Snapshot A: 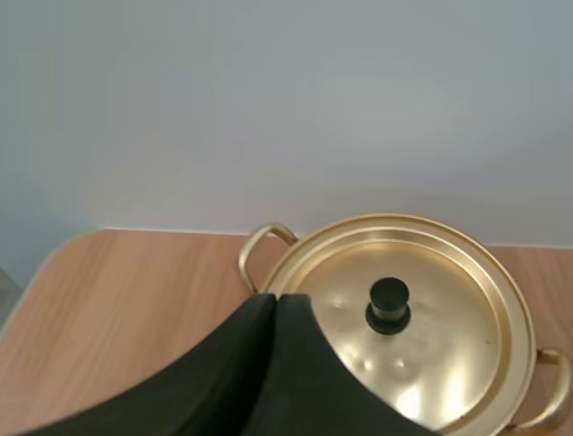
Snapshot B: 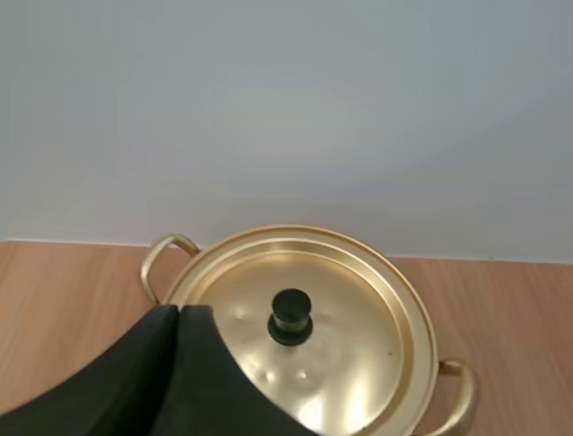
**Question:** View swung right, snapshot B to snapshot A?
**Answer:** no

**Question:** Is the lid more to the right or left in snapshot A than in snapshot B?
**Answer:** right

